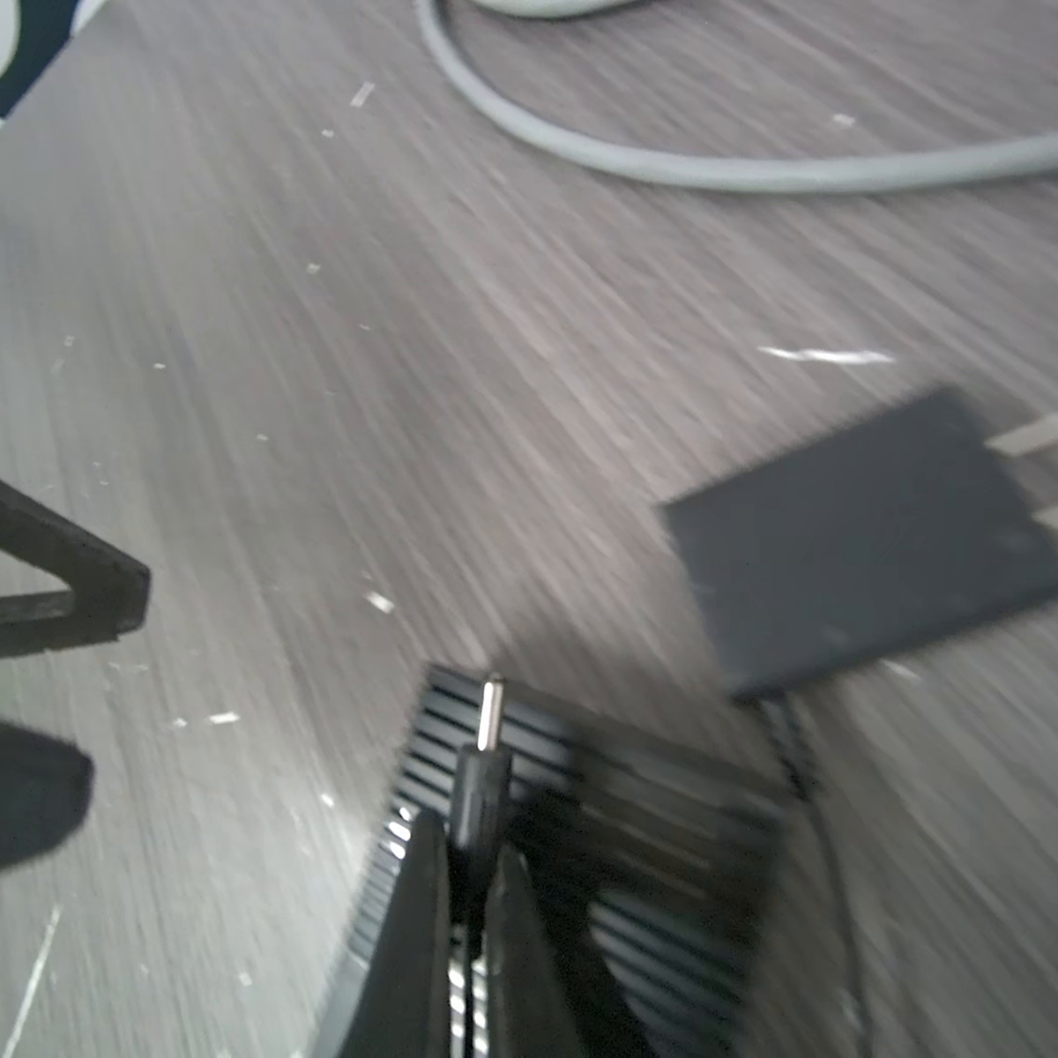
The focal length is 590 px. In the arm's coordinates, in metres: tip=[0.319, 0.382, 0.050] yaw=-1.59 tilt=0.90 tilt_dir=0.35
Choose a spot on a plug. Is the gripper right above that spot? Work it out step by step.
Plug: pixel (480, 761)
Going straight down, the gripper lands at: (490, 872)
Offset right in the picture ≈ 0.007 m
Offset up in the picture ≈ 0.016 m
Picture right, in the arm's axes = (cos(yaw), sin(yaw)) = (cos(-1.59), sin(-1.59)) = (-0.019, -1.000)
Picture up, in the arm's axes = (-sin(yaw), cos(yaw)) = (1.000, -0.019)
Move = offset right × picture right + offset up × picture up = 0.007 × (-0.019, -1.000) + 0.016 × (1.000, -0.019) = (0.016, -0.007) m
Target = tip + move = (0.319, 0.382) + (0.016, -0.007) = (0.335, 0.375) m
Distance to move = √(0.016² + (-0.007)²) = 0.017 m
Lined up (within 0.02 m)? 0.017 < 0.02, so yes
